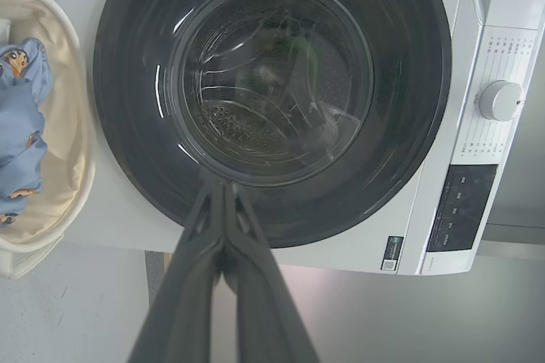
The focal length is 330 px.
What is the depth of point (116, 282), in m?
1.163
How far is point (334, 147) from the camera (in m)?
0.506
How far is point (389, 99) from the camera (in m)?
0.466
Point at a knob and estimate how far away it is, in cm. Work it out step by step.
Pixel: (500, 100)
Edges: (495, 120), (502, 80)
Span in the image = √((502 − 495)² + (120 − 80)²) = 41 px
Real span ≈ 5.6 cm
Depth = focal length × real span ÷ span in the image = 330 × 5.6 ÷ 41 = 45.1 cm
